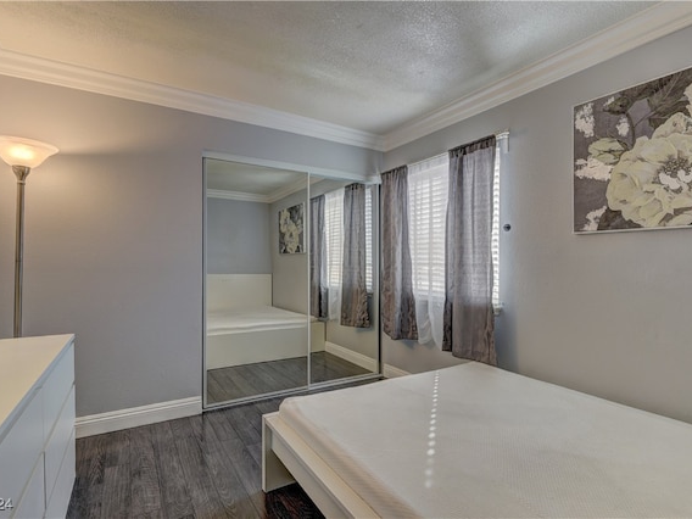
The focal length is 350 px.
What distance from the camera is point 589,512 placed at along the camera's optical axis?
1.13 m

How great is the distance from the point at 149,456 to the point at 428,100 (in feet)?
10.8

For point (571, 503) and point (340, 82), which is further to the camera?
point (340, 82)

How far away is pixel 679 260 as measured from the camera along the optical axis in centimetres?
185

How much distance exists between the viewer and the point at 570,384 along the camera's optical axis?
2293mm

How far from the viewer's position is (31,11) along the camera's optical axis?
1.82m

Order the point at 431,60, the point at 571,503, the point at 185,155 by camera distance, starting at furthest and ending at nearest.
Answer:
1. the point at 185,155
2. the point at 431,60
3. the point at 571,503

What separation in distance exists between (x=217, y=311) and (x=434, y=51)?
2.52 metres

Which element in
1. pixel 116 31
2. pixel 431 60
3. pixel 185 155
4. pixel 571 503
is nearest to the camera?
pixel 571 503

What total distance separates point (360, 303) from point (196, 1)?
9.33ft

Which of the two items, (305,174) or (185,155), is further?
(305,174)

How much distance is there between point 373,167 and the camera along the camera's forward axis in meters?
3.83

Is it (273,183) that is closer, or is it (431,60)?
(431,60)

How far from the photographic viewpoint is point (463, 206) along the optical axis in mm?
2824

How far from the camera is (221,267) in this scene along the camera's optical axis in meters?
3.04

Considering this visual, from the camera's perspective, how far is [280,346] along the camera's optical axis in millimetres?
3479

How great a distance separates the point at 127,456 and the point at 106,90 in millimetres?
2484

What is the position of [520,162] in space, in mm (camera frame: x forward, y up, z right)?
(2546, 682, 1226)

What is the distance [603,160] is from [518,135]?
60 centimetres

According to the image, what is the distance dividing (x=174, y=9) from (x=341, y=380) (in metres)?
3.23

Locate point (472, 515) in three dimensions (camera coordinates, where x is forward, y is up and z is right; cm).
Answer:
(111, -79, 39)

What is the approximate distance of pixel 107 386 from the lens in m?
2.49

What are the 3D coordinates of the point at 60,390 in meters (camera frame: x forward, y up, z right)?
(1.54, -0.58, -1.28)
